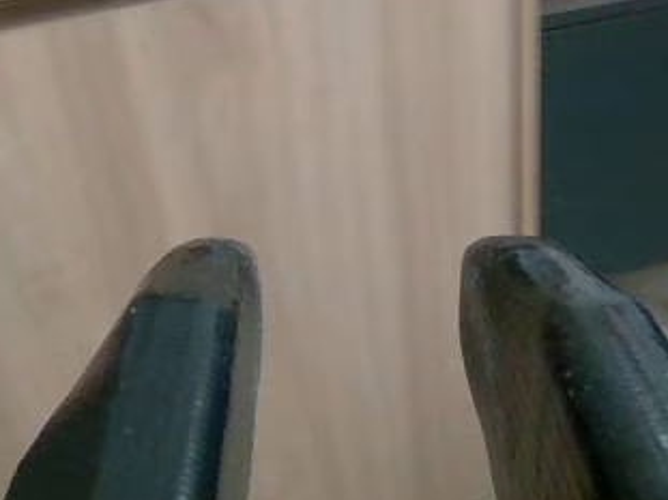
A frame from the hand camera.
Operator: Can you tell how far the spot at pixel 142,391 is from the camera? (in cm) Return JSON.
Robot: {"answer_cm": 6.6}
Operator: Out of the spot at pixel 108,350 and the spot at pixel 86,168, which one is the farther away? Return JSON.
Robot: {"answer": "spot at pixel 86,168"}
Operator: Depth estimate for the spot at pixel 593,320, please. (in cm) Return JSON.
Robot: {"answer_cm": 7.4}
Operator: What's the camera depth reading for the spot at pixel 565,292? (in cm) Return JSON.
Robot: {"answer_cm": 7.9}
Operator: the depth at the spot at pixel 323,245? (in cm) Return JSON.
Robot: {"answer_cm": 73.6}
